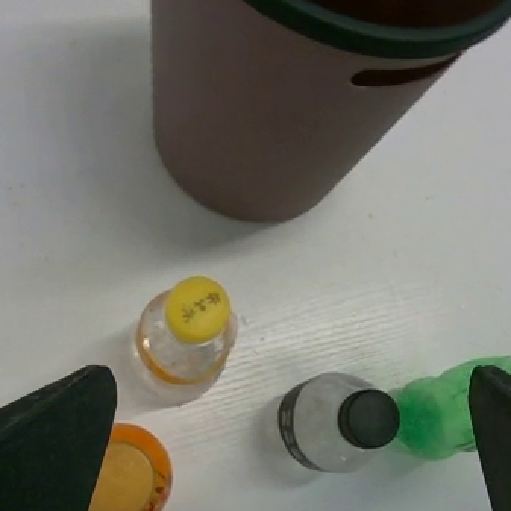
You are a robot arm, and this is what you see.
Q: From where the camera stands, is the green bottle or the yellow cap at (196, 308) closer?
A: the yellow cap
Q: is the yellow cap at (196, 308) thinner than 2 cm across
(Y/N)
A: N
